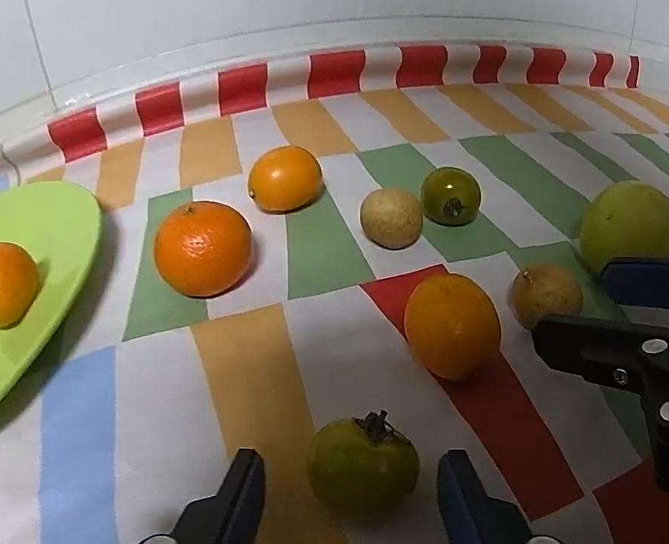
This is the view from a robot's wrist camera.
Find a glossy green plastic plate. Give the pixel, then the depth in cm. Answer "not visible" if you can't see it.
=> x=55, y=225, 22.5 cm
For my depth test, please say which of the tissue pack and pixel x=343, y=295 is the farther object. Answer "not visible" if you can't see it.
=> not visible
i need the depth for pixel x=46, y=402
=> 15.0 cm
